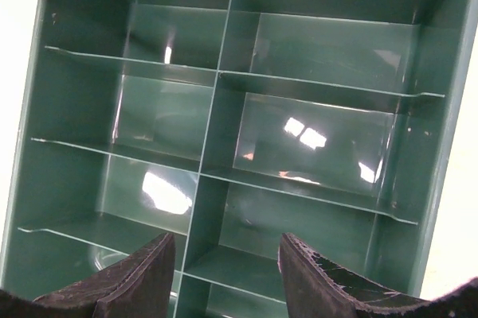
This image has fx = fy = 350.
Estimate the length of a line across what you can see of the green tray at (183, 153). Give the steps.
Actual size ~ 24.1 cm
Edges: (23, 105), (445, 166)
Size in pixels = sqrt((445 - 23)**2 + (166 - 105)**2) = 426 px
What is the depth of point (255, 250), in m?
0.259
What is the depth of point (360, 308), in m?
0.061
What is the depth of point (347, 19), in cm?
24.0
